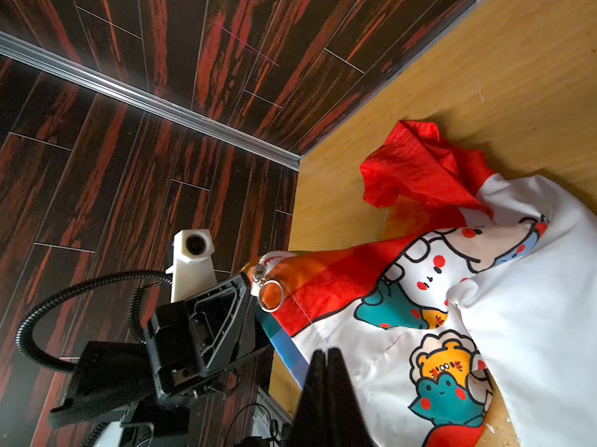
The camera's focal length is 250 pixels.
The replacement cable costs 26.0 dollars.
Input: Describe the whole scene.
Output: A red and white piece of fabric with cartoon prints lies crumpled on a light wooden surface, with one end up by a black robot gripper. Another robot arm with a black ribbed cable and a white part is on the left. Dark wood-look planks with reddish streaks fill the background, crossed by metal strips.
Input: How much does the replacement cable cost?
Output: 26.0 dollars
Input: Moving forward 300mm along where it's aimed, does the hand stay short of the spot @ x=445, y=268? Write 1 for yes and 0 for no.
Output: 0
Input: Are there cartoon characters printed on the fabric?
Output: Yes, the fabric has cartoon characters printed on it.
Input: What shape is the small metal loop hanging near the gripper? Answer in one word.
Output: Round
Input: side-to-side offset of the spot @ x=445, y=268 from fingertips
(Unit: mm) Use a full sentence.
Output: With respect to the gripper tips, the lateral displacement of the spot @ x=445, y=268 is 117mm right.
